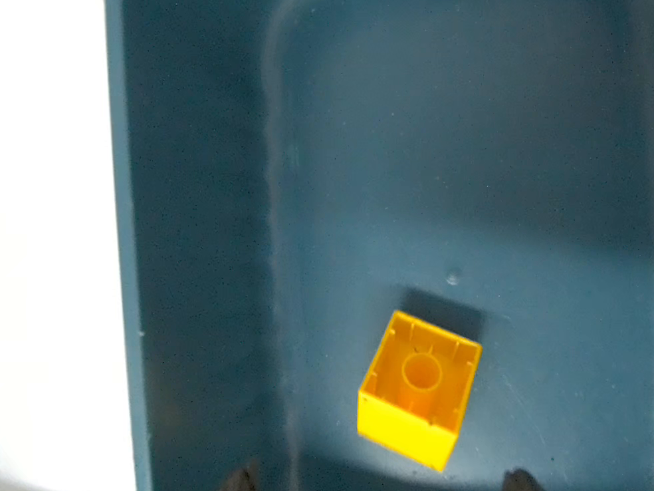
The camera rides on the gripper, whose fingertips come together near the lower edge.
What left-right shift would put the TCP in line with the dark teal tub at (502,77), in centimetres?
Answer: It comes to 4.6 cm right.
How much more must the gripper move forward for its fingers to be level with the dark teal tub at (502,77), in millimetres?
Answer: 97 mm in the pointing direction.
